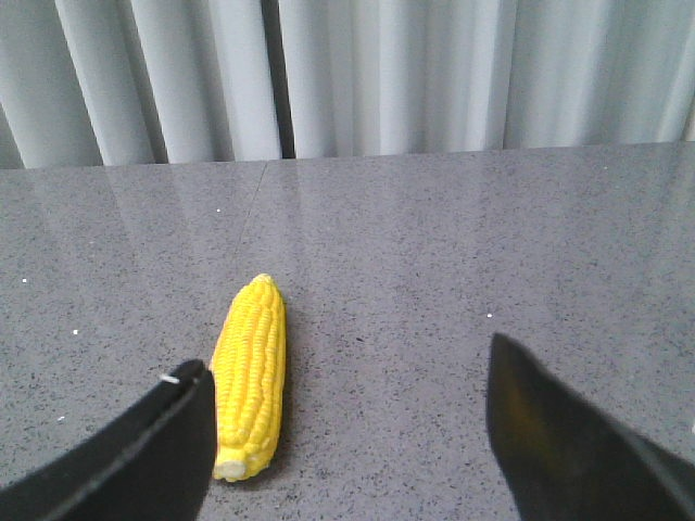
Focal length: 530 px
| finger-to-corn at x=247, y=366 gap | 224 millimeters |
